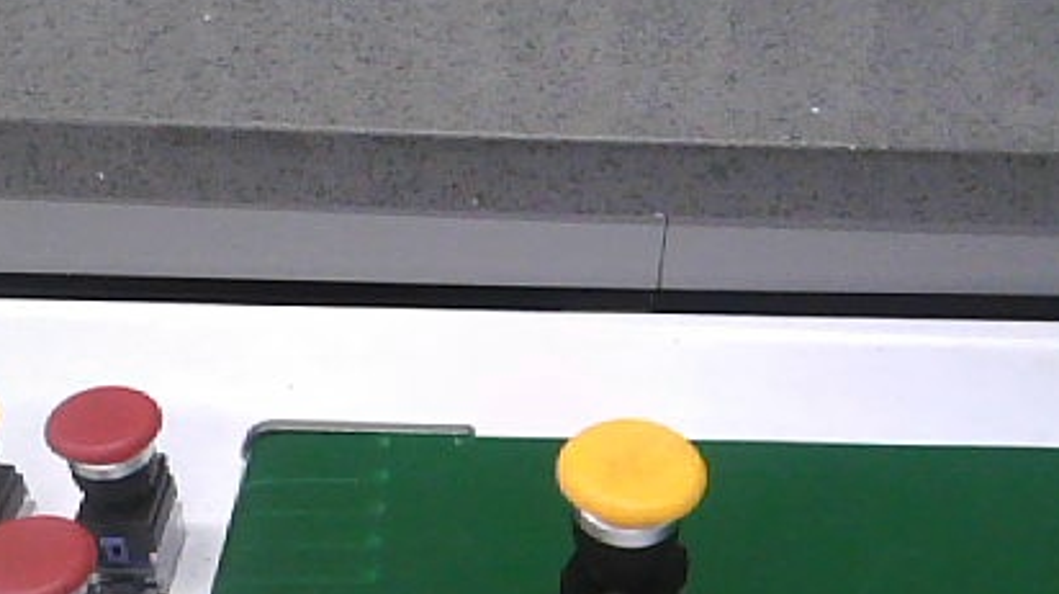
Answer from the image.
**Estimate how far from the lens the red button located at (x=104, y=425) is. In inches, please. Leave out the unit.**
17.0

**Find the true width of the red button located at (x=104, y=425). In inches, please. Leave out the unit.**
1.5

